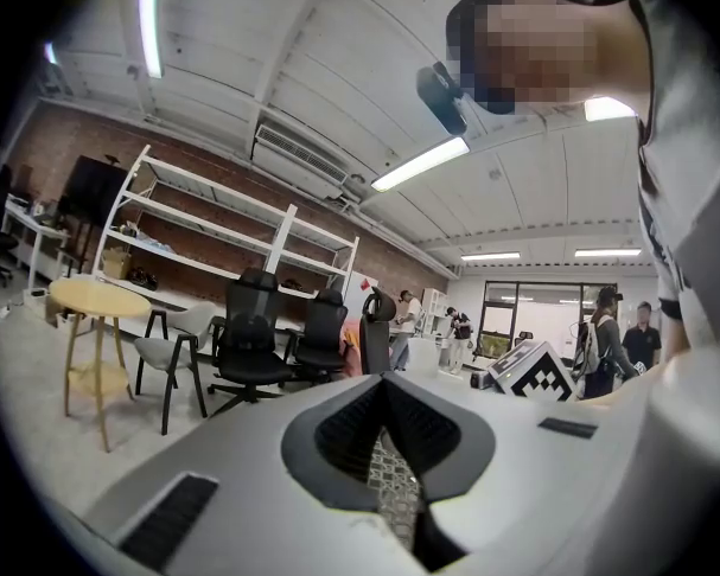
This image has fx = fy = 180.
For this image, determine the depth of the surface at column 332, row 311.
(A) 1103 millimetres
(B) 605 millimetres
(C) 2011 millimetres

C

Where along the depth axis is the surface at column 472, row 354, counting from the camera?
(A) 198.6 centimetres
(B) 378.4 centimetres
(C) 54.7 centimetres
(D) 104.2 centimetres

B

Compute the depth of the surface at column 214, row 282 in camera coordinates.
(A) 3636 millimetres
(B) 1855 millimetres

B

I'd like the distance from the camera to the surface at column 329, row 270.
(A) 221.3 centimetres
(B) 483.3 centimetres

A

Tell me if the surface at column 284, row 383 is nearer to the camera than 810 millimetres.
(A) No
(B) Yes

A

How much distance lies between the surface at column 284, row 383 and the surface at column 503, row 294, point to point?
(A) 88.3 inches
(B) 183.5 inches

B

